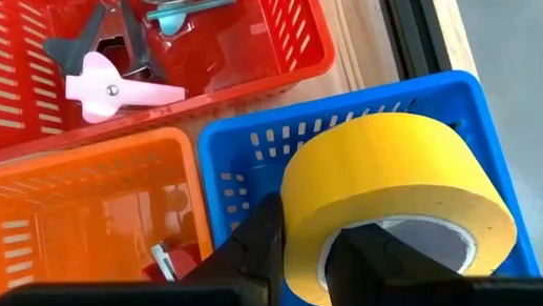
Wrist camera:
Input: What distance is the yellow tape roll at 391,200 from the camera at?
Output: 0.072 meters
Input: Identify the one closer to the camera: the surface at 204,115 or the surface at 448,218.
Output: the surface at 448,218
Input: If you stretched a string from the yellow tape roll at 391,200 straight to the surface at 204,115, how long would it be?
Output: 0.126 meters
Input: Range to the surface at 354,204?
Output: 0.074 meters
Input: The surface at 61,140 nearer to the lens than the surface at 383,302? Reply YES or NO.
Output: NO
